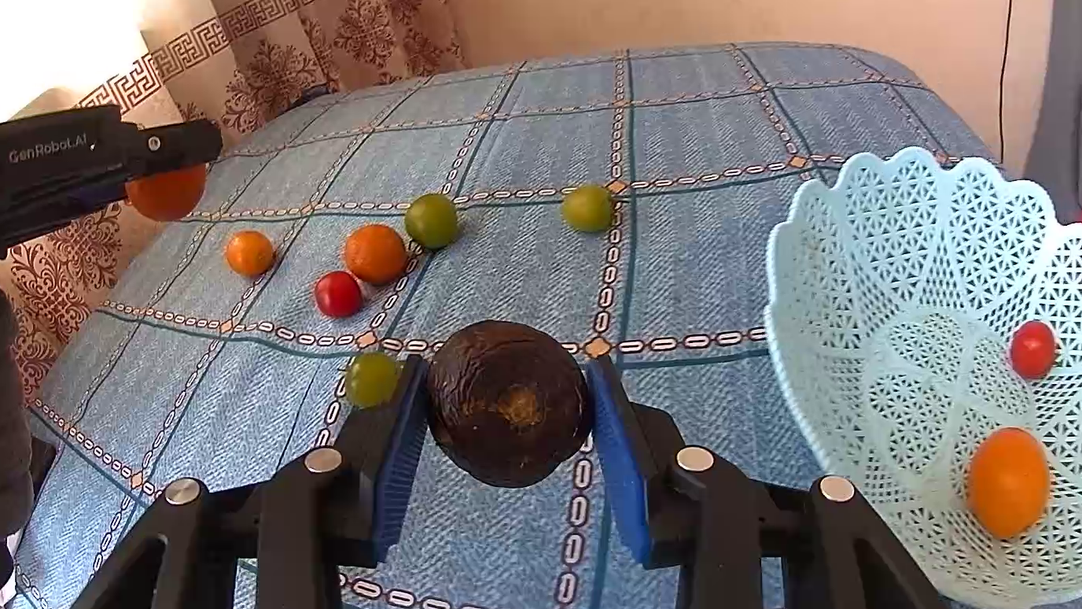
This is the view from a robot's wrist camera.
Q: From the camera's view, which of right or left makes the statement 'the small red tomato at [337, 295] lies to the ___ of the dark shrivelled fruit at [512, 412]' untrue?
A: right
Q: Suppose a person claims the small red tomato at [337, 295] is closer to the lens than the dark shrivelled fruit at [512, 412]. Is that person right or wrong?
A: wrong
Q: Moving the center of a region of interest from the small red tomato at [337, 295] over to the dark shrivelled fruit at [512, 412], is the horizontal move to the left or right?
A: right
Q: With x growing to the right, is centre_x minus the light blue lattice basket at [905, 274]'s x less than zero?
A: yes
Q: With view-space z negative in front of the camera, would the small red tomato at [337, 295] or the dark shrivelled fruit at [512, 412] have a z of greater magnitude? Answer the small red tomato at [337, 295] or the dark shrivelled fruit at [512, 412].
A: the small red tomato
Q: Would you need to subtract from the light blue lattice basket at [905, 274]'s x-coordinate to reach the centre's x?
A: yes
